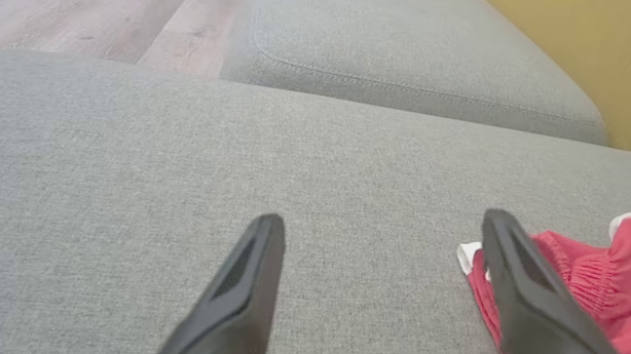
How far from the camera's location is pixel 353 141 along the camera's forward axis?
15.45 inches

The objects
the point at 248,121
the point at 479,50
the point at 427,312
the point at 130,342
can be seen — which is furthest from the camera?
the point at 479,50

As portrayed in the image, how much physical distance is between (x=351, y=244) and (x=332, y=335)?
6.3 cm

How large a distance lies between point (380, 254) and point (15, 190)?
200 mm

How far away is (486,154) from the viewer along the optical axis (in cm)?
41.6

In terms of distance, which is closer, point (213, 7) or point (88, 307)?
point (88, 307)

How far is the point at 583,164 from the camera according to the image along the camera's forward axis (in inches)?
17.17

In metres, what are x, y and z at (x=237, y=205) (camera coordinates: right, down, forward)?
(-0.044, 0.017, 0.300)

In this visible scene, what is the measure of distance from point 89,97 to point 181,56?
107.8 cm

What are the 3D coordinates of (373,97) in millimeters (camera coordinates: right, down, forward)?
(76, -103, 651)

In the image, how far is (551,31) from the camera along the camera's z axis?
0.98m

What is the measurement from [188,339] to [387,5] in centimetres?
82.0

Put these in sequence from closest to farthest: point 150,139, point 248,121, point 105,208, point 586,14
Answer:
1. point 105,208
2. point 150,139
3. point 248,121
4. point 586,14

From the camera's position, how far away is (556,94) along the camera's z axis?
702mm

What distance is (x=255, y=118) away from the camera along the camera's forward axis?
15.92 inches

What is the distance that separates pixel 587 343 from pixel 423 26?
0.75 metres

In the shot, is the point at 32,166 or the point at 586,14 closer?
the point at 32,166

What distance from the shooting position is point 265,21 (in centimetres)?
72.1

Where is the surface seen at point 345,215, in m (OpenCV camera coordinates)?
(0.019, 0.024, 0.306)

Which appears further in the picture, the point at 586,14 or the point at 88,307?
the point at 586,14

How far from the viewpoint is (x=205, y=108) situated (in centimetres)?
40.4

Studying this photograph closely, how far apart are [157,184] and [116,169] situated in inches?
1.07

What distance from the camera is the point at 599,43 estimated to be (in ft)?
2.67
